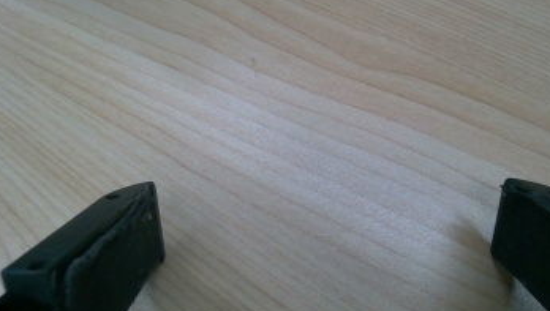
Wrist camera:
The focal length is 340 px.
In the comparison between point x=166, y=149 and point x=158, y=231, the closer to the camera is point x=158, y=231.
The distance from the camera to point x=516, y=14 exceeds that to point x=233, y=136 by 20 mm.
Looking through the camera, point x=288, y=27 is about 139 mm away.
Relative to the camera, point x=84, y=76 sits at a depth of 132 mm.
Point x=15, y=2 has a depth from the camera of 155 mm.
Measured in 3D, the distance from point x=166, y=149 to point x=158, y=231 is 36 mm.
